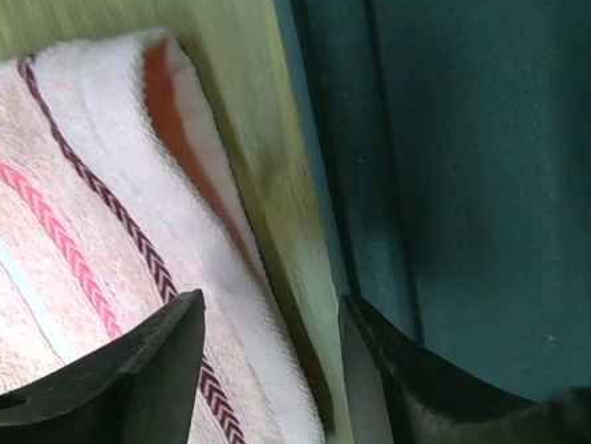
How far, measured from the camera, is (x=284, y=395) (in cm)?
17.0

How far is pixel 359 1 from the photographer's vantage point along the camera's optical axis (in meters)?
0.127

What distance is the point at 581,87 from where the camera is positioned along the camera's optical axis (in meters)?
0.120

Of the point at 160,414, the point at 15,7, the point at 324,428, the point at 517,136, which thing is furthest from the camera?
the point at 324,428

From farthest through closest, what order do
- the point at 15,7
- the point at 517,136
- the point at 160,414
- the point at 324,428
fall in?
the point at 324,428
the point at 15,7
the point at 517,136
the point at 160,414

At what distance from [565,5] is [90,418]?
0.402 ft

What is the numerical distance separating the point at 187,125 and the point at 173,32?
25mm

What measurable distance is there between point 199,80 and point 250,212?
0.040m

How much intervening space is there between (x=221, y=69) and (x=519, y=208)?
8.7cm

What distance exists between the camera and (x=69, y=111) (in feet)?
0.451

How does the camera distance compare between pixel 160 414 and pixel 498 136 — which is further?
pixel 498 136

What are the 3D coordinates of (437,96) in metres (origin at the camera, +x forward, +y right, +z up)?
(0.130, 0.035, 0.031)

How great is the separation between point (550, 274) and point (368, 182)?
54 millimetres

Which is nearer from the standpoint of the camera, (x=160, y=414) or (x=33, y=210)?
(x=160, y=414)

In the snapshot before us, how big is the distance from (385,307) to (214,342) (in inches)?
2.23

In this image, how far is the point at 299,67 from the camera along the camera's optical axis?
0.449ft

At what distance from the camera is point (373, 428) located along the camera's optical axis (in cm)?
9.2

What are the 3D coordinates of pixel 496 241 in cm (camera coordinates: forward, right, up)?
(13.9, 5.4, -0.5)

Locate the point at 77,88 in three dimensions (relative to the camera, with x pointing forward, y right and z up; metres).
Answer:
(0.134, -0.056, 0.034)

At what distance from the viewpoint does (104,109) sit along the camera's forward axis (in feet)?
0.432

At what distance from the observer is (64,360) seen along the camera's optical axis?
0.191 meters

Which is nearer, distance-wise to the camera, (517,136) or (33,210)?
(517,136)

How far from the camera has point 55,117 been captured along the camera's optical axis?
0.141 metres
